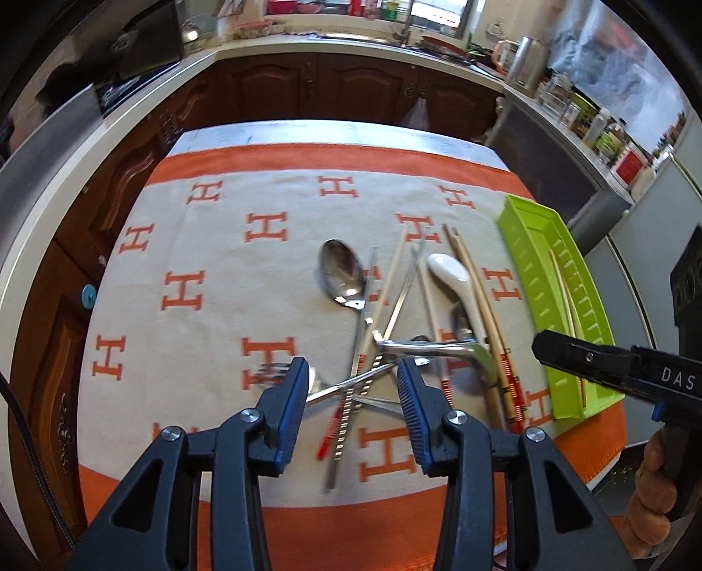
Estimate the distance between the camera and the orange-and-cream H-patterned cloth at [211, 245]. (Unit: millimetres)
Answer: Approx. 263 mm.
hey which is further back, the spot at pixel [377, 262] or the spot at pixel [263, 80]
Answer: The spot at pixel [263, 80].
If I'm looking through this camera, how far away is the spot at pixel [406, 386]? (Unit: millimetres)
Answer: Approx. 96 mm.
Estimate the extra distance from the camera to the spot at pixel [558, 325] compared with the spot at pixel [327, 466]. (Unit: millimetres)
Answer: Approx. 47 mm.
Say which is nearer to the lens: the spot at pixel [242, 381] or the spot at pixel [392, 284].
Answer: The spot at pixel [242, 381].
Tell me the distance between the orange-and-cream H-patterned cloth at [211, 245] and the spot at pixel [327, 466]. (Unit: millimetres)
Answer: Approx. 244 mm.
